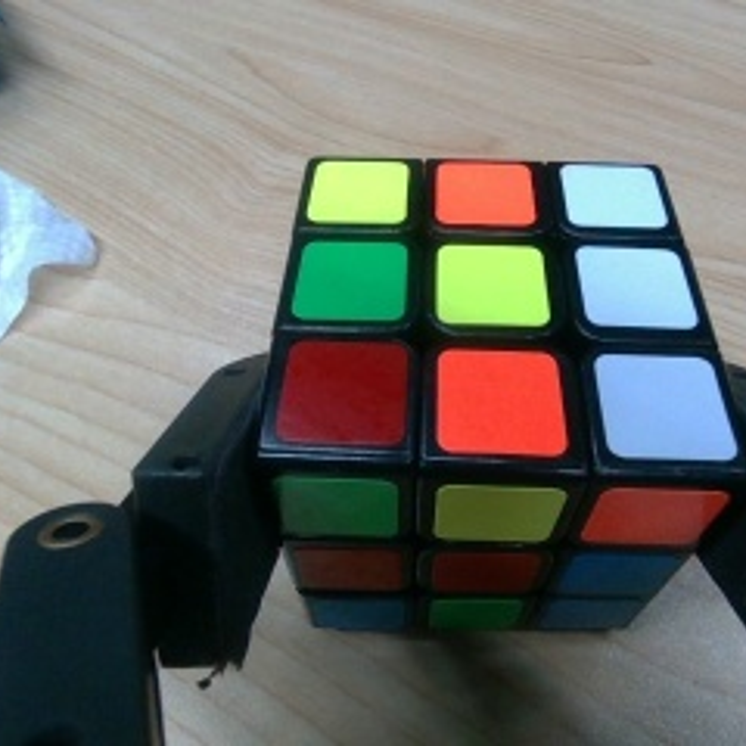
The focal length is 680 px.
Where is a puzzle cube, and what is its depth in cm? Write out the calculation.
Location: (501, 461)
Opposite edges: (265, 394), (728, 394)
Size in pixels = 728 - 265 = 463 px
Physical size ~ 5.1 cm
Depth = focal length * physical size / size in pixels = 680 * 5.1 / 463 = 7.5 cm
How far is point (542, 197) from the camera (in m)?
0.092
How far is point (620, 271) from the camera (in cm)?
8.5
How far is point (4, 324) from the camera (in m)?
0.158
